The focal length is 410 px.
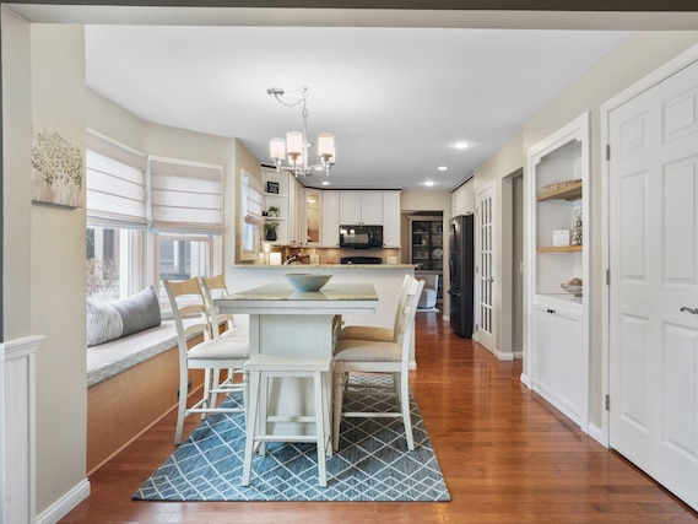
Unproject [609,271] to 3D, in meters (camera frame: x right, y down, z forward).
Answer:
(1.56, 0.06, 2.40)

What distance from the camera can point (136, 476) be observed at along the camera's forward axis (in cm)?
216

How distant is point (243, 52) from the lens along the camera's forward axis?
8.04 ft

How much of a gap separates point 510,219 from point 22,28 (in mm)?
4289

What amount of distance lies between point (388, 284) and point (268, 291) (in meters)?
1.72

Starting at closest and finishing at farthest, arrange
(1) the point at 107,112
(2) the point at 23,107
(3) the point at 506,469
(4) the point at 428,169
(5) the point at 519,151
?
(2) the point at 23,107
(3) the point at 506,469
(1) the point at 107,112
(5) the point at 519,151
(4) the point at 428,169

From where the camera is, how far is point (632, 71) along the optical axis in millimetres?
2203

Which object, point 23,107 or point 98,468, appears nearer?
point 23,107

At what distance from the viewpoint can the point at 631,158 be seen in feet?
7.22

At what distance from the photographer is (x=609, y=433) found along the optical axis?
95.0 inches

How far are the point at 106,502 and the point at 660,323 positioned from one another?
2.80 meters

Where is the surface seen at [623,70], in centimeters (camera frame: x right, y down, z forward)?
(156, -109, 227)

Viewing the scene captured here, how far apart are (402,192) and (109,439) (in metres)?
5.98

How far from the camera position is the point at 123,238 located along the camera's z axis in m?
3.62

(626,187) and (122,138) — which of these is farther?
(122,138)

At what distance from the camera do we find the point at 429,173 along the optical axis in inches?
232

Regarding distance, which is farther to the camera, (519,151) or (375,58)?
(519,151)

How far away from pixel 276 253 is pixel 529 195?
3.50 m

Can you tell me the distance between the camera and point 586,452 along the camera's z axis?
2366 mm

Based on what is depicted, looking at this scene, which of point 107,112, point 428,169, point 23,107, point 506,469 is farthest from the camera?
point 428,169

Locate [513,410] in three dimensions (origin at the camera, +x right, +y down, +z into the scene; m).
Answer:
(1.23, 1.11, 3.02)

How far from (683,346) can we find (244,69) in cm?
289

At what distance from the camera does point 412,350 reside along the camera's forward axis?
4.24 metres
